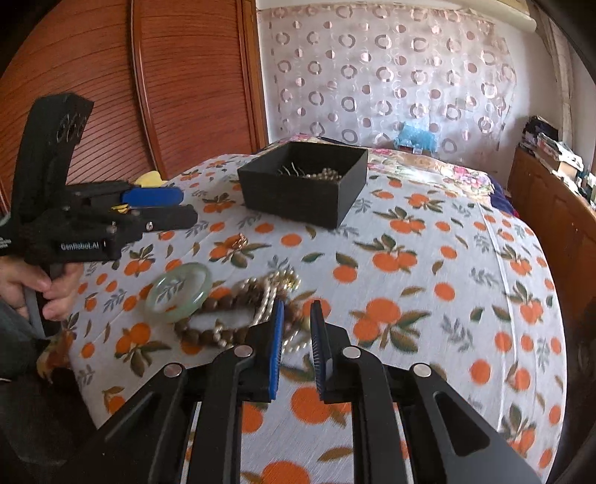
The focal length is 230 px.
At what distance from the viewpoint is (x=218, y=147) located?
112.3 centimetres

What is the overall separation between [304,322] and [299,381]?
4.5 cm

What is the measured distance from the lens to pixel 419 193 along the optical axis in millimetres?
300

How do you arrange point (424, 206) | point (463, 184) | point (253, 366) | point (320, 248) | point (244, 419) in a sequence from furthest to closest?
1. point (463, 184)
2. point (424, 206)
3. point (320, 248)
4. point (244, 419)
5. point (253, 366)

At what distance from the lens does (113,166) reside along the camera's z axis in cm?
64.9

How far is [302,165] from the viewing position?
1.125ft

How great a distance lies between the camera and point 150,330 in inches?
6.44

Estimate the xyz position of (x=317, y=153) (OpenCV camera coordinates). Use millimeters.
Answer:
(31, -146, 322)

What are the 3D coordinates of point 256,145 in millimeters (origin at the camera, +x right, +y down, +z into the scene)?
(-271, -703, 1396)

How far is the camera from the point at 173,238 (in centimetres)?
26.3

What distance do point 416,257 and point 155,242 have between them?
0.310m

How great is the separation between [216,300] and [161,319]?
0.185ft

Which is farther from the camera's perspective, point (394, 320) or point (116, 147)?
point (116, 147)

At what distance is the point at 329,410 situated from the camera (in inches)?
4.54

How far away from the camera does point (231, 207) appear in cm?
30.4

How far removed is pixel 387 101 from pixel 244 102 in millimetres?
1244

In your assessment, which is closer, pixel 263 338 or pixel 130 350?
pixel 263 338
